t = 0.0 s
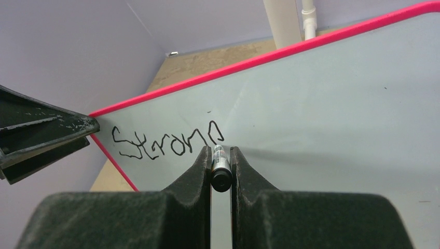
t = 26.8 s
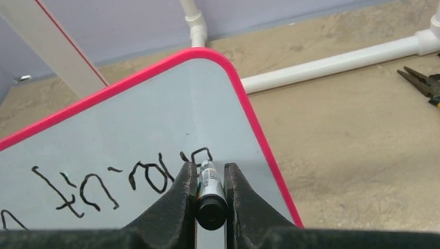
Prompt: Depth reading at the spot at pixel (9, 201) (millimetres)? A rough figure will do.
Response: Roughly 223 mm.

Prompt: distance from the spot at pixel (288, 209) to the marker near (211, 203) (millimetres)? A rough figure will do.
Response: Roughly 157 mm.

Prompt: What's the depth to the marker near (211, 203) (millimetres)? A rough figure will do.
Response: Roughly 111 mm.

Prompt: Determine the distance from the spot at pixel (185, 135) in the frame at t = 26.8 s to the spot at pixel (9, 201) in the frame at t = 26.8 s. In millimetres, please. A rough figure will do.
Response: Roughly 129 mm.

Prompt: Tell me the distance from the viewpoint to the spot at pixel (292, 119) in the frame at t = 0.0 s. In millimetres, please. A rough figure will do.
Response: Roughly 194 mm.

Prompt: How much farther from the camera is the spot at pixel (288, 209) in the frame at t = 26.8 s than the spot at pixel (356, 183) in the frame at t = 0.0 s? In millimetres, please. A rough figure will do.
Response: 41 mm.

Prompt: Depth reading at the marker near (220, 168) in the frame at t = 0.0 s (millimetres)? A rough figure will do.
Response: Roughly 118 mm.

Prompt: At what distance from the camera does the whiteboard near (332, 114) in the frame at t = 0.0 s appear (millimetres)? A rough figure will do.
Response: Roughly 183 mm.

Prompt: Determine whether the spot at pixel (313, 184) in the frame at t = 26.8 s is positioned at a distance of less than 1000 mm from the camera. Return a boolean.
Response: True

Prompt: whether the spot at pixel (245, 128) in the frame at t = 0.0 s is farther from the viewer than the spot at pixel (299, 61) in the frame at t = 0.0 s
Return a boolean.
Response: True

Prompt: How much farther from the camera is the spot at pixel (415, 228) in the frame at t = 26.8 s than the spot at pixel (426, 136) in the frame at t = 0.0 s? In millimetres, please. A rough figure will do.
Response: 176 mm.

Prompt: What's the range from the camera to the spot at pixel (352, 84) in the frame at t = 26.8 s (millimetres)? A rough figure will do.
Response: Roughly 487 mm.

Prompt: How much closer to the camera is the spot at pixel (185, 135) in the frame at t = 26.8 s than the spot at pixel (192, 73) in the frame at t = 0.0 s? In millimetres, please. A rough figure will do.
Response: 495 mm.

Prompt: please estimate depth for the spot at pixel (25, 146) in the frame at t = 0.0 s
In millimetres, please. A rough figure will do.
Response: Roughly 177 mm.

